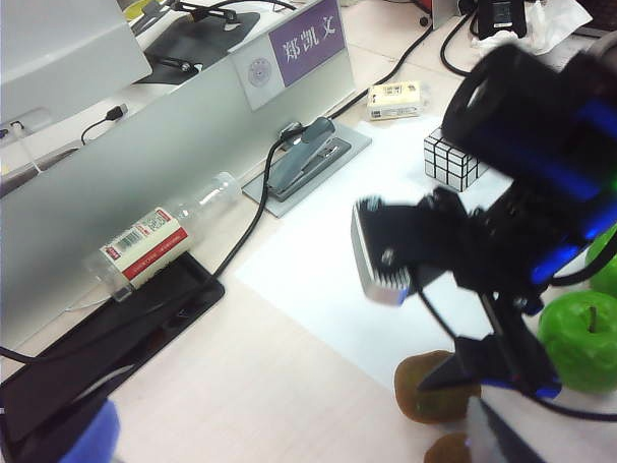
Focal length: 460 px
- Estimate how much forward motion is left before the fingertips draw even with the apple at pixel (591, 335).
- 21.1 centimeters
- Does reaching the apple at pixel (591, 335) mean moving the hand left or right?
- right
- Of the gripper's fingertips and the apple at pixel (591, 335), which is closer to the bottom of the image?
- the gripper's fingertips
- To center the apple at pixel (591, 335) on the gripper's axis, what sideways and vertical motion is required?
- right 20.8 centimeters / down 17.5 centimeters
